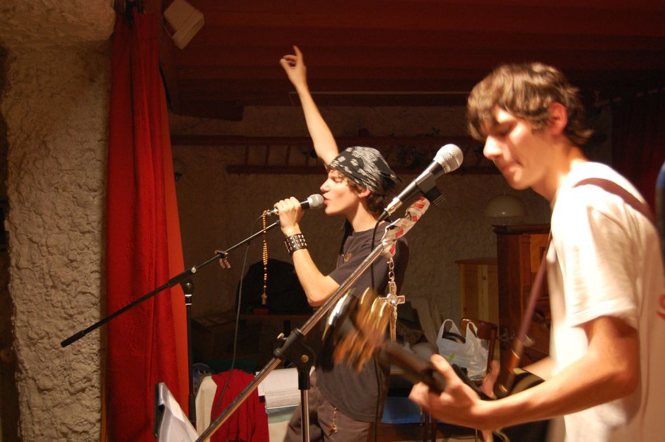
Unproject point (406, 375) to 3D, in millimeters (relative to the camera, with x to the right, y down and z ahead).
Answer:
(118, 246, 821)

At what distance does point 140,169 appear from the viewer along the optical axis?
194 centimetres

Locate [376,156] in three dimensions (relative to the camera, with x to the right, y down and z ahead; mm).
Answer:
(158, -230, 1846)

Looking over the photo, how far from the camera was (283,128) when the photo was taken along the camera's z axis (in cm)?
538

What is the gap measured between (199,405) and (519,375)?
216cm

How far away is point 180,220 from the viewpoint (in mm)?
4980

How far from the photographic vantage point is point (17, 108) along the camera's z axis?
6.09 feet

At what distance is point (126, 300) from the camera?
189 cm

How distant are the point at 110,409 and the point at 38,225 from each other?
2.40ft

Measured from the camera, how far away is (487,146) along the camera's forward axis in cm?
99

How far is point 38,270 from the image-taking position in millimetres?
1862

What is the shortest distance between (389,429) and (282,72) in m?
2.72

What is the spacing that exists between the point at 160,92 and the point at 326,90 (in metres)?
2.30

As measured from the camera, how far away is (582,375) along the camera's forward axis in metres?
0.71

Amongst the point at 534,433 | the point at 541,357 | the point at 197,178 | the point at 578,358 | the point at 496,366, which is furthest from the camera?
the point at 197,178

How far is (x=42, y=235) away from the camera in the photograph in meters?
1.87

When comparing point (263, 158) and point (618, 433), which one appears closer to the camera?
point (618, 433)

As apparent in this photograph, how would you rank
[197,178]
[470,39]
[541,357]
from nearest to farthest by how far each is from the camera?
[541,357] → [470,39] → [197,178]

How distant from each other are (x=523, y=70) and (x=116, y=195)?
4.89ft

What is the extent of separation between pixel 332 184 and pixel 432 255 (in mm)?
3953

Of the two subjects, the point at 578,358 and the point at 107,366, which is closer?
the point at 578,358

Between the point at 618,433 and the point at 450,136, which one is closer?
the point at 618,433

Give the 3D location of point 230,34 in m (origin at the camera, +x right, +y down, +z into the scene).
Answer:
(-0.61, -1.11, 3.07)
